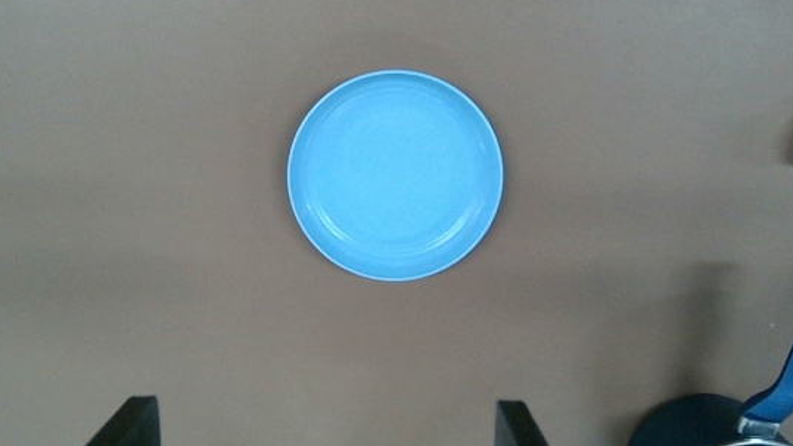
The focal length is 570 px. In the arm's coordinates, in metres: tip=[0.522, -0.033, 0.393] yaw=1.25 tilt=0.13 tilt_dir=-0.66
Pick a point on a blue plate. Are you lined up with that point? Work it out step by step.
Blue plate: at (394, 159)
Where the gripper would land: (372, 173)
Gap right in the picture ≈ 0.020 m
Gap up in the picture ≈ 0.013 m
Picture right, in the arm's axes = (cos(yaw), sin(yaw)) = (cos(1.25), sin(1.25)) = (0.315, 0.949)
Picture up, in the arm's axes = (-sin(yaw), cos(yaw)) = (-0.949, 0.315)
Move = gap right * picture right + gap up * picture up = 0.020 * (0.315, 0.949) + 0.013 * (-0.949, 0.315) = (-0.006, 0.023) m
Goal = tip + move = (0.522, -0.033) + (-0.006, 0.023) = (0.516, -0.010) m
Length of the move = sqrt((-0.006)^2 + 0.023^2) = 0.024 m
Lined up (within 0.02 m)? 0.024 >= 0.02, so no
